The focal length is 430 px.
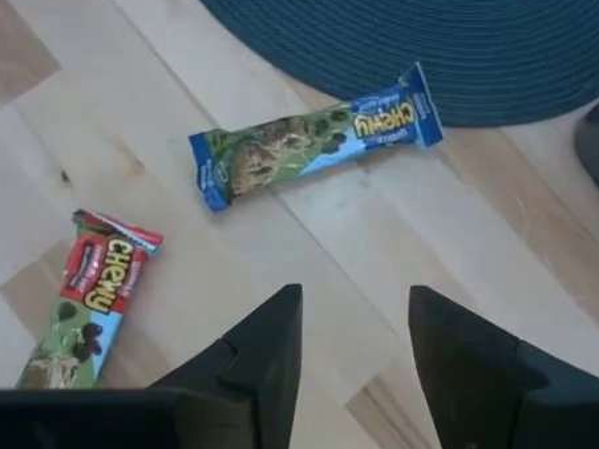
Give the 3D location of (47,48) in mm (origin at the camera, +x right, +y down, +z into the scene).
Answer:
(-134, -93, 233)

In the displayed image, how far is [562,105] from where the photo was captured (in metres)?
0.251

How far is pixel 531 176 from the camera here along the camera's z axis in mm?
243

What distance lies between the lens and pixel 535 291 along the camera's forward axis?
23.2cm

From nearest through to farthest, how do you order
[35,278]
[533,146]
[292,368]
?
[292,368], [35,278], [533,146]

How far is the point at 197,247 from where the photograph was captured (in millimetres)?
222

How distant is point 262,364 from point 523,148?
23.5 cm

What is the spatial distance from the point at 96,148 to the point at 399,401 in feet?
0.665

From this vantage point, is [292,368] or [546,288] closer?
[292,368]

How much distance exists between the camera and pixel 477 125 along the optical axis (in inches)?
9.62

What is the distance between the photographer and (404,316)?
0.224 meters

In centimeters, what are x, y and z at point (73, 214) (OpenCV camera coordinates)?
(-10.5, -0.5, 20.4)

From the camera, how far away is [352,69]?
24.4 centimetres

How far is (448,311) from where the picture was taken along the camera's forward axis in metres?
0.086

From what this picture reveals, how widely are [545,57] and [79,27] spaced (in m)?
0.269

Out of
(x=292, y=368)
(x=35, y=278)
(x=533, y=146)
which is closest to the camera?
(x=292, y=368)

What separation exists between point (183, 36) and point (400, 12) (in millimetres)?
126

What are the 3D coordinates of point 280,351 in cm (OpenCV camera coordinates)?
(-0.3, 2.2, 7.3)

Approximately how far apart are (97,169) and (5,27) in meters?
0.093

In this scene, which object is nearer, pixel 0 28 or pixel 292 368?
pixel 292 368

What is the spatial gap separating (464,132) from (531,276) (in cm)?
9.0

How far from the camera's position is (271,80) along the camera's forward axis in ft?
0.788

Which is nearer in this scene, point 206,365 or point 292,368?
point 206,365
